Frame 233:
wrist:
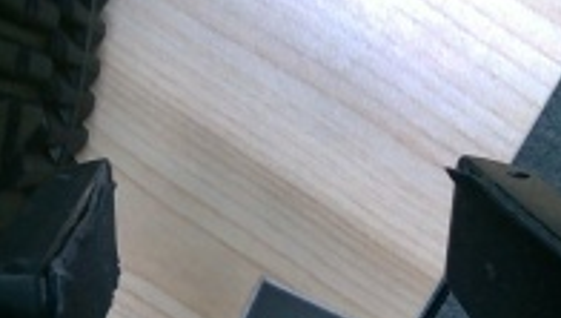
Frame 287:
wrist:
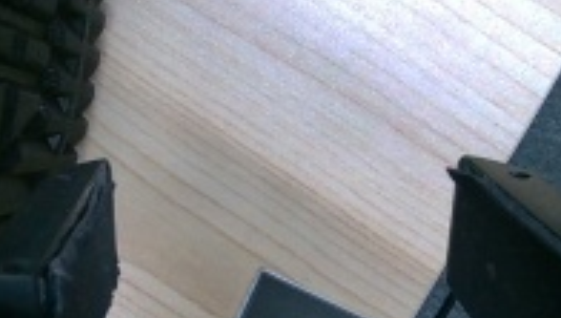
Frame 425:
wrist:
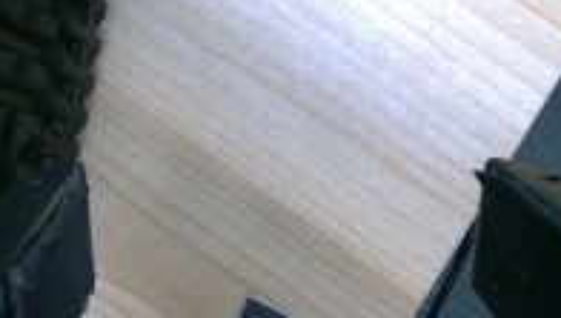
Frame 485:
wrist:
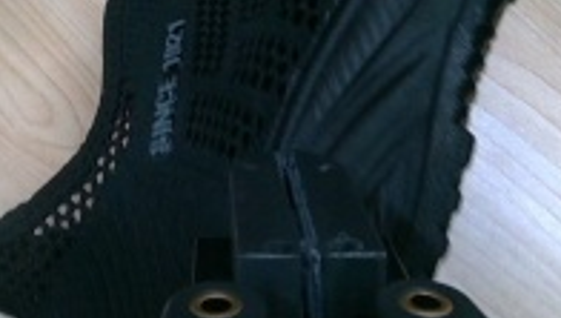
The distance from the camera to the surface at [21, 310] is 16.1 cm.
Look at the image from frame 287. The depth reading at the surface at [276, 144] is 16.5 cm.
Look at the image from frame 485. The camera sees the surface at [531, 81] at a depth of 22.4 cm.
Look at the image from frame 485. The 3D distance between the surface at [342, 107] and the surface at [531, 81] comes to 13.9 cm.
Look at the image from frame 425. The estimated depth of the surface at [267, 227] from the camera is 16.7 cm.
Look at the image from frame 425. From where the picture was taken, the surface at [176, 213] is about 16.3 cm away.
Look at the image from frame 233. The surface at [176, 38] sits 16.2 cm from the camera.
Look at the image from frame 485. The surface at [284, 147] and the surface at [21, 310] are 9.4 cm apart.
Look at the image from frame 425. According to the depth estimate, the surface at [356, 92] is 17.5 cm from the camera.
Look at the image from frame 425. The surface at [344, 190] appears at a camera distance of 17.2 cm.
